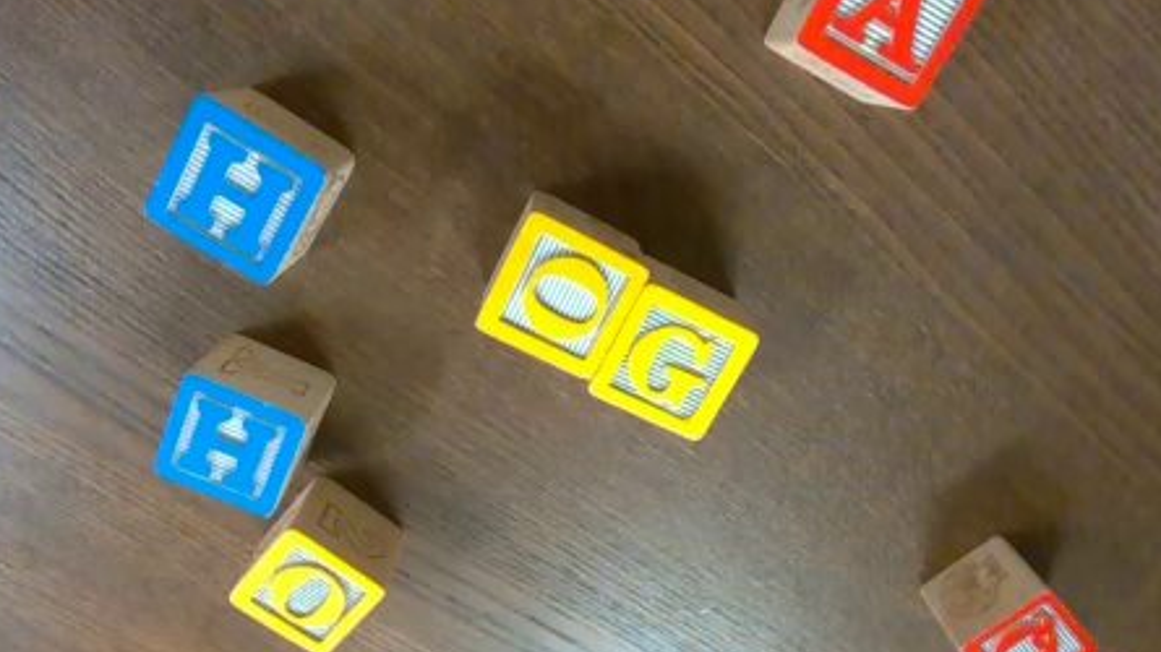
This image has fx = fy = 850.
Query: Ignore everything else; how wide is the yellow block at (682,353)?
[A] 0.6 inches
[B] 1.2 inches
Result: [B]
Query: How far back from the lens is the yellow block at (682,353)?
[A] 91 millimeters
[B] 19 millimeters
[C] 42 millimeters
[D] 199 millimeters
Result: [D]
